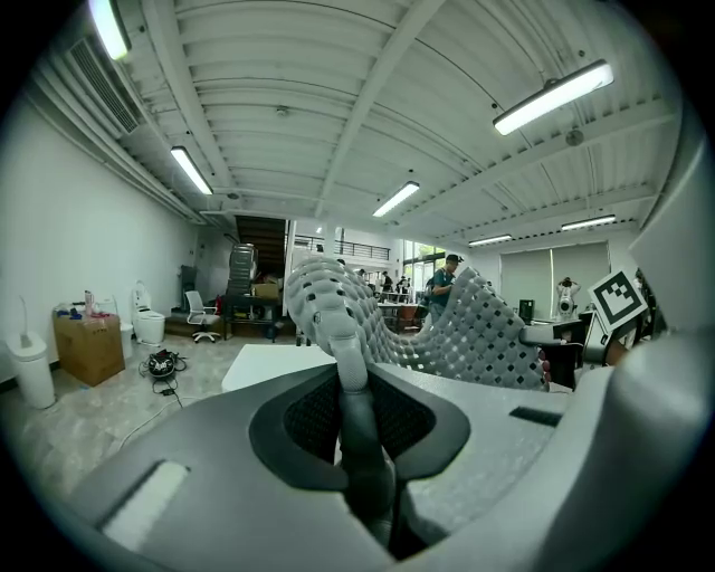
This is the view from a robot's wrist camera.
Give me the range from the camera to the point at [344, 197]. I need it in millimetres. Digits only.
2984
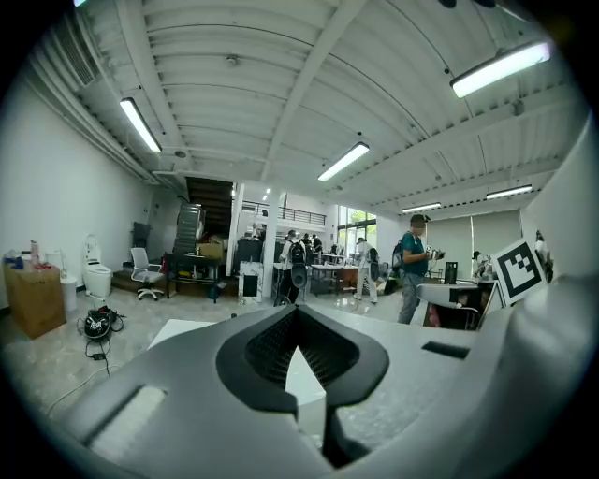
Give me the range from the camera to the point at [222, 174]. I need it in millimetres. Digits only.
2741
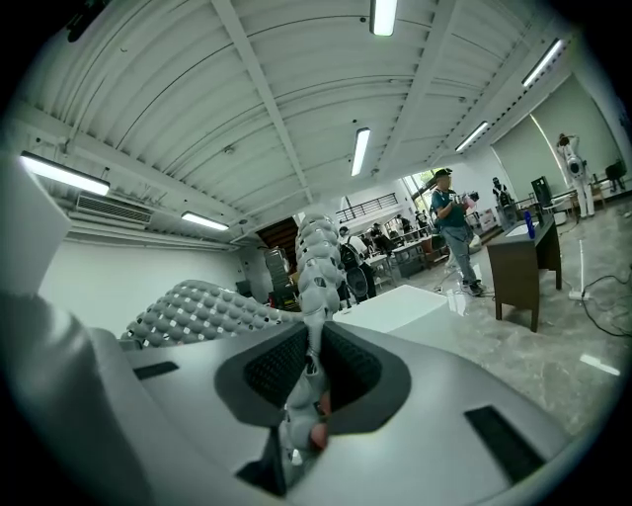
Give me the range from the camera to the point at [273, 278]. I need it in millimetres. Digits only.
4029
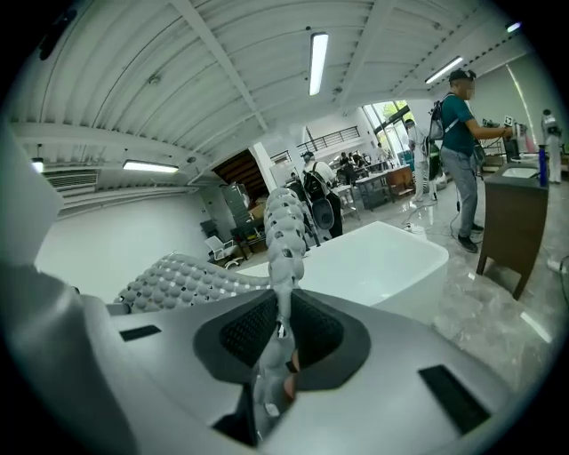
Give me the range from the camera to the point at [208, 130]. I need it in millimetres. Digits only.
2014
